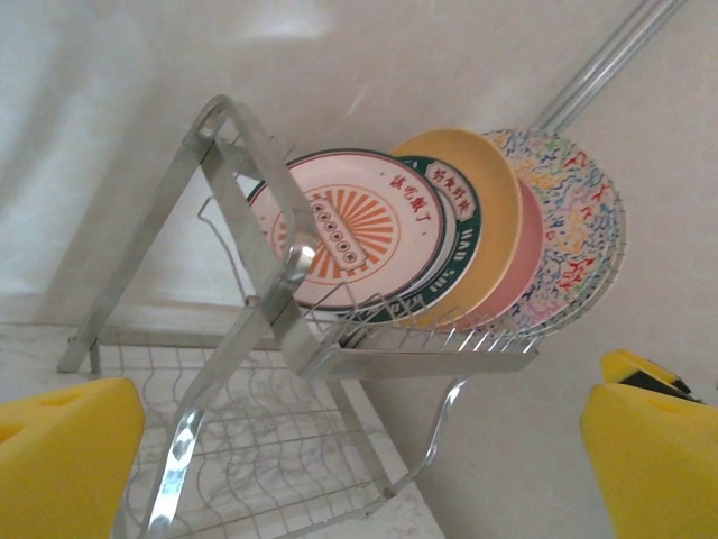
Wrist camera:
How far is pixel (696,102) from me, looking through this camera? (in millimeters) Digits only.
615
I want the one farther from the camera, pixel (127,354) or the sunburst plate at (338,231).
pixel (127,354)
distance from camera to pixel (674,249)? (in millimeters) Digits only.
611
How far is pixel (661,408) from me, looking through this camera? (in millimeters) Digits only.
78
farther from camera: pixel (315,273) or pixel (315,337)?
pixel (315,273)
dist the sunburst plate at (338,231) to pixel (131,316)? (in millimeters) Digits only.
389
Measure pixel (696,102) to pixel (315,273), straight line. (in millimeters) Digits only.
620
